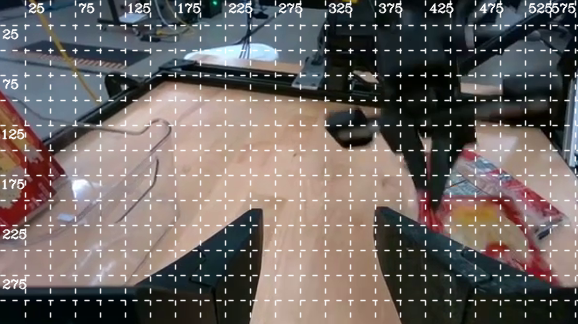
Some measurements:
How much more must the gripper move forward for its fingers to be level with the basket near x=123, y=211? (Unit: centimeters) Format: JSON {"answer_cm": 13.5}
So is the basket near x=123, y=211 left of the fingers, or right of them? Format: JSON {"answer": "left"}
